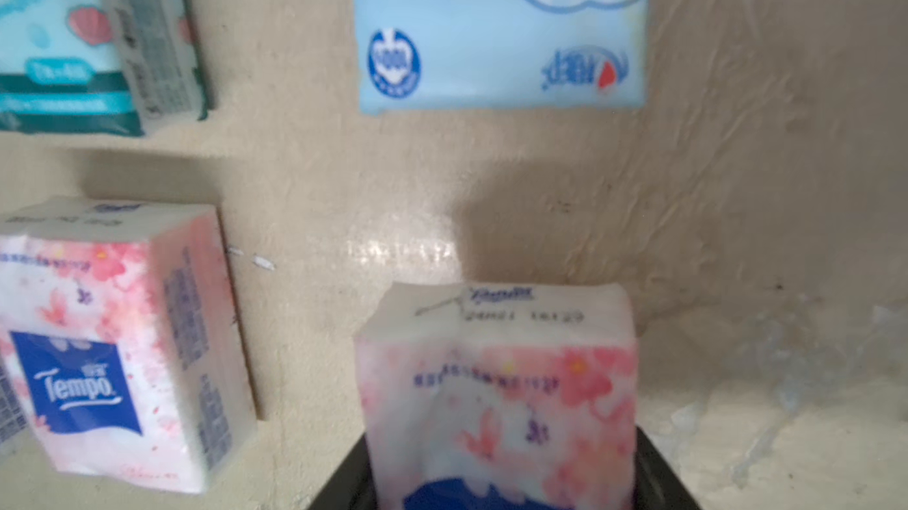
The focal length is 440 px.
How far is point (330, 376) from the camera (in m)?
0.139
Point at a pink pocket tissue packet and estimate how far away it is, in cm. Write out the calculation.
Pixel: (497, 390)
Opposite edges: (366, 439), (635, 439)
Span in the image = 635 - 366 = 269 px
True span: about 4.6 cm
Depth = focal length * true span / span in the image = 440 * 4.6 / 269 = 7.5 cm
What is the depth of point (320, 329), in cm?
13.4
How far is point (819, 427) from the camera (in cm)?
11.1
